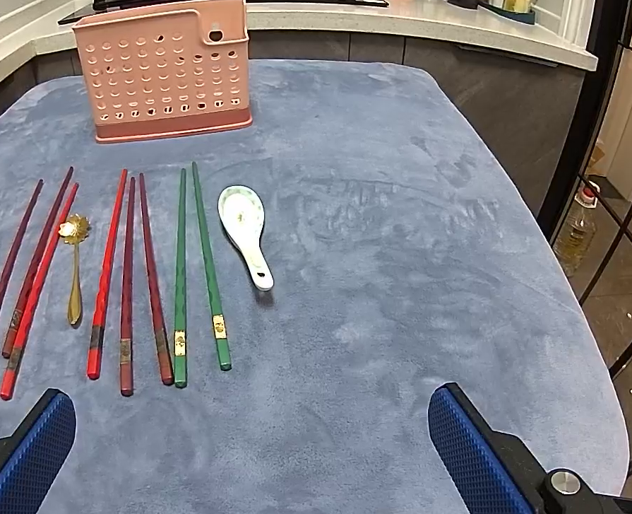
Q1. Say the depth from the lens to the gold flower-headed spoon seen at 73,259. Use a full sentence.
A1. From the lens, the gold flower-headed spoon seen at 73,259 is about 12.5 in away.

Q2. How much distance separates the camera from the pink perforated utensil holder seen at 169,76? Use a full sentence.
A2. The pink perforated utensil holder seen at 169,76 sits 16.4 in from the camera.

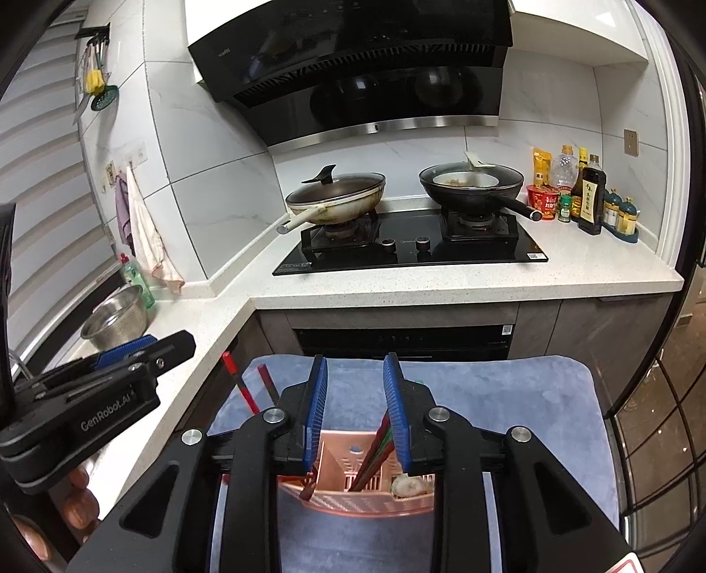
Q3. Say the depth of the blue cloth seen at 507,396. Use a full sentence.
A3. From the lens, the blue cloth seen at 507,396 is about 14.6 in away.

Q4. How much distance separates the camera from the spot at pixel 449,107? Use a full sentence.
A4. The spot at pixel 449,107 sits 28.2 in from the camera.

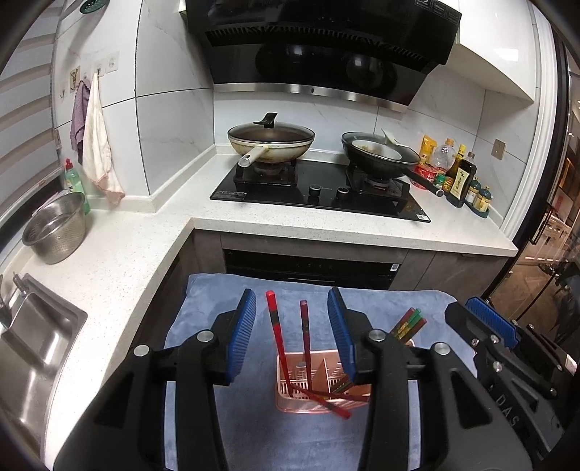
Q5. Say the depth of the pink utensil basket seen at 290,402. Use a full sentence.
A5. From the lens, the pink utensil basket seen at 290,402 is about 8.5 in away.

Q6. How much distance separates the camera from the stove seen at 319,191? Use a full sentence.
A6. The stove seen at 319,191 sits 27.5 in from the camera.

